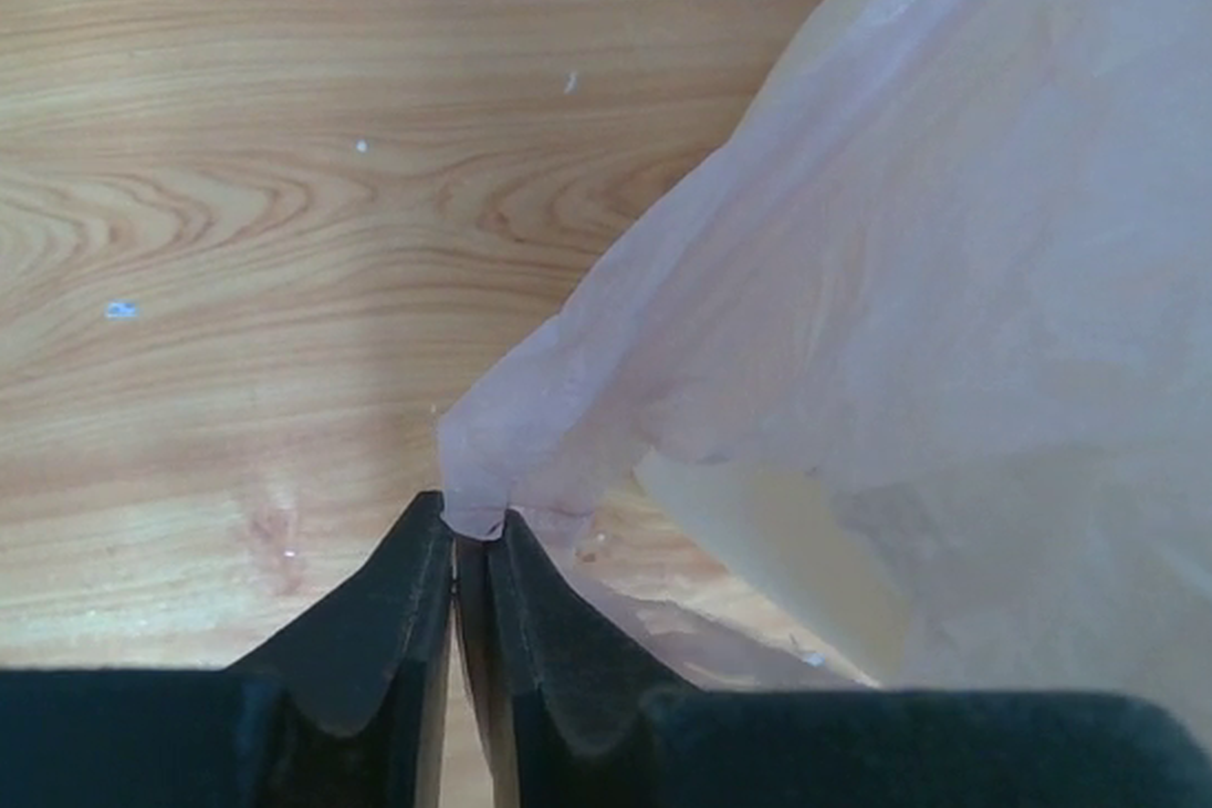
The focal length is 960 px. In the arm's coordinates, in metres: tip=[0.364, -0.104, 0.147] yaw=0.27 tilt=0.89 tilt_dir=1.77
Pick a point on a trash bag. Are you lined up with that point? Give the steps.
Trash bag: at (989, 308)
Spot straight below the gripper: (434, 475)
Error right in the image ≈ 0.159 m
Error up in the image ≈ 0.050 m
Image right, in the arm's axes = (cos(yaw), sin(yaw)) = (cos(0.27), sin(0.27)) = (0.964, 0.267)
Image up, in the arm's axes = (-sin(yaw), cos(yaw)) = (-0.267, 0.964)
Move = error right · image right + error up · image up = 0.159 · (0.964, 0.267) + 0.050 · (-0.267, 0.964) = (0.140, 0.091) m
New position = tip + move = (0.364, -0.104) + (0.140, 0.091) = (0.504, -0.013) m
Length of the move = √(0.140² + 0.091²) = 0.167 m
Lined up (within 0.02 m)? 0.167 ≥ 0.02, so no
